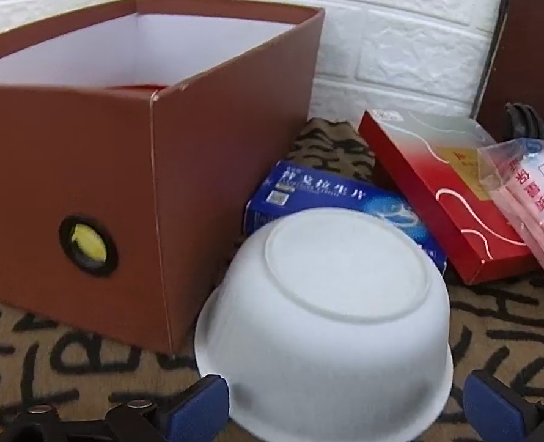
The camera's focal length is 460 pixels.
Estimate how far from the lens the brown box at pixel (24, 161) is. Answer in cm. About 13.9cm from the camera.
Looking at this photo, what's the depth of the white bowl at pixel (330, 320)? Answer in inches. Around 5.7in.
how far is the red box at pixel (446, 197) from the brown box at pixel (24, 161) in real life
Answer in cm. 20.2cm
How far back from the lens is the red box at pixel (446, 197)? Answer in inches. Roughly 9.2in.
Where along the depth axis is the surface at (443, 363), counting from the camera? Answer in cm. About 16.9cm from the camera.
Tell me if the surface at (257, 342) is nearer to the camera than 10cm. No
